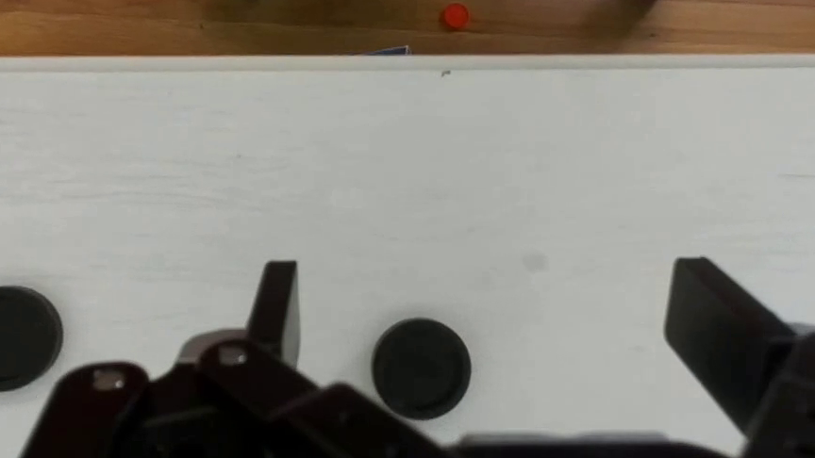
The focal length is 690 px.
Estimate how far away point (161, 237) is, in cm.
21.9
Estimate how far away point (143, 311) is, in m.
0.217
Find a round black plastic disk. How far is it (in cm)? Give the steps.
Pixel: (3, 329)
Edges: (4, 286), (4, 390)
Apparent span = 390 − 286 = 104 px
Actual span ≈ 3.1 cm
Depth = focal length × actual span ÷ apparent span = 690 × 3.1 ÷ 104 = 20.6 cm
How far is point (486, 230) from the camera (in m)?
0.228
